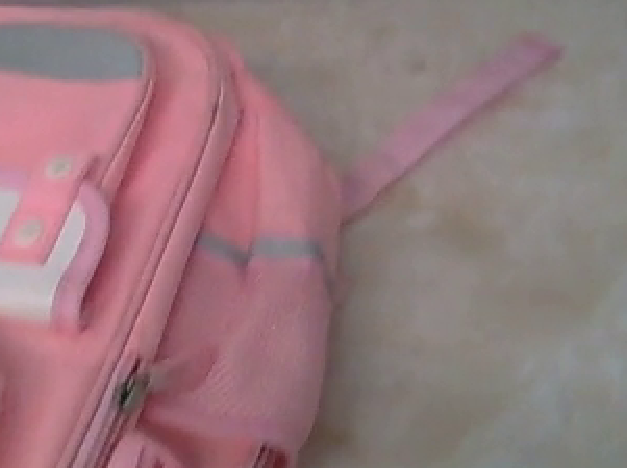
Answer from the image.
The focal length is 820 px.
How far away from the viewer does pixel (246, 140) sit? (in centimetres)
approximately 37.8 cm
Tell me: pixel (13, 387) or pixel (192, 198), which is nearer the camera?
pixel (13, 387)
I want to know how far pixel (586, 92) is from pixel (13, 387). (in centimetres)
approximately 35.6 cm
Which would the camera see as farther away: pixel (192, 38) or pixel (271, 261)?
pixel (192, 38)
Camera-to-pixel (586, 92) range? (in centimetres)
approximately 48.7 cm
